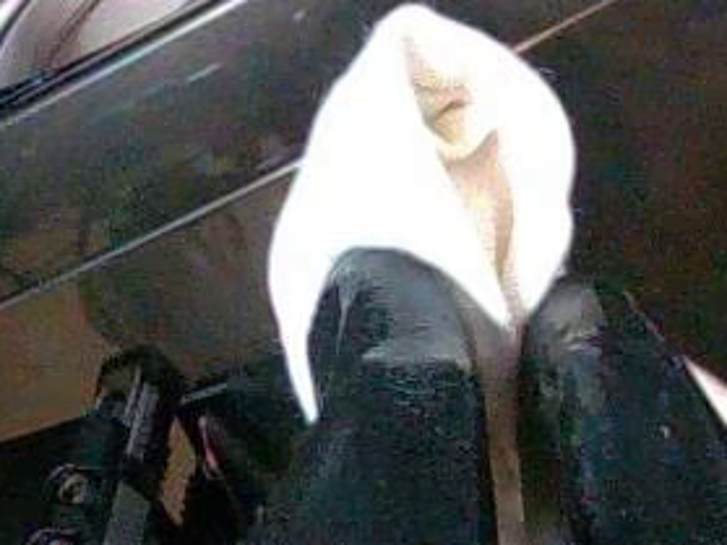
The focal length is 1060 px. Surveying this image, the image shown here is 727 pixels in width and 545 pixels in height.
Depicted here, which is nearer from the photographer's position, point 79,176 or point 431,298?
point 431,298

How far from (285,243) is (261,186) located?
0.668 feet

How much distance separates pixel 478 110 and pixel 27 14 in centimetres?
76.0

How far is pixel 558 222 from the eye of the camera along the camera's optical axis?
0.310ft

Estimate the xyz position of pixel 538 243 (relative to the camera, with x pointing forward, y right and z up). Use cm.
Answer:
(9.3, 1.6, 0.3)

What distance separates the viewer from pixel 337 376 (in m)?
0.074

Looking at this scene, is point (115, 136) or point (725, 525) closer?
point (725, 525)

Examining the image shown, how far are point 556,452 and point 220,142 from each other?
0.241 metres

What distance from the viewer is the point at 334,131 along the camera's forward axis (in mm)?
103

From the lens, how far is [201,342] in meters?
0.337

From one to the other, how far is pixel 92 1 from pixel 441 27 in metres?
0.768

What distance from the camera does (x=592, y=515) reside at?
65 millimetres

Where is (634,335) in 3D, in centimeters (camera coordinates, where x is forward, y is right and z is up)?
(8.0, 2.1, -0.5)

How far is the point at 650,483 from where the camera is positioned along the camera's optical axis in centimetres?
6.4

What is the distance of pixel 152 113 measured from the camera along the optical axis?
298 millimetres

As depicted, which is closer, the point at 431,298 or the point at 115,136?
the point at 431,298

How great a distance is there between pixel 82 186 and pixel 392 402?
257 millimetres

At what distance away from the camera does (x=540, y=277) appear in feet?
0.301

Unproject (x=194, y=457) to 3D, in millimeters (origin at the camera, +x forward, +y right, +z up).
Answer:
(190, -30, -33)

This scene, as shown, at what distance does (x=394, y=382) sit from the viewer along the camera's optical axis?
7.1 centimetres
